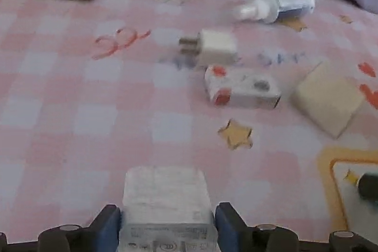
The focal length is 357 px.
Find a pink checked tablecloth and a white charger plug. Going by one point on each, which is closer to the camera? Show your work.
Pink checked tablecloth: pixel (3, 107), depth ~ 22.8 cm
White charger plug: pixel (164, 217), depth ~ 13.1 cm
Comparison: 13.1 < 22.8
Closer: white charger plug
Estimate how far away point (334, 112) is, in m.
0.258
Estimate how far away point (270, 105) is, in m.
0.272
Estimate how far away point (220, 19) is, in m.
0.347
